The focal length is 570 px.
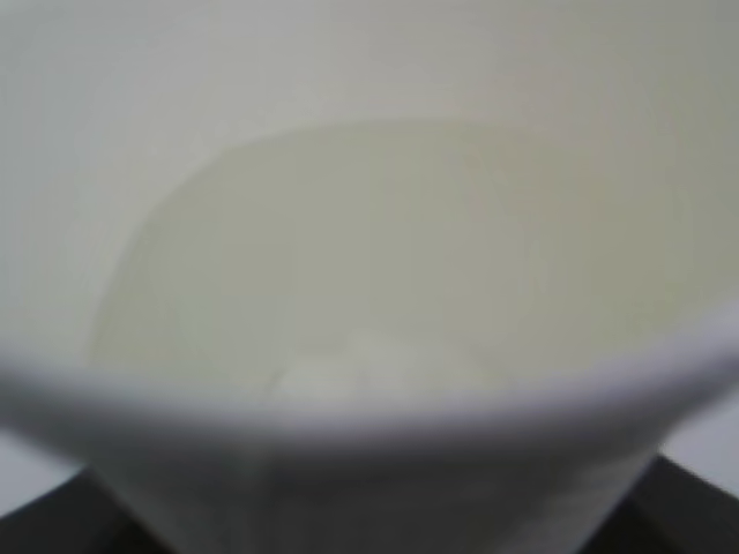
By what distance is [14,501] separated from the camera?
0.266m

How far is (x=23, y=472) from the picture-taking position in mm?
277

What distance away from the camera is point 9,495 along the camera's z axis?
26.8 cm

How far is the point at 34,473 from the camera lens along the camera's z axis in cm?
27.7
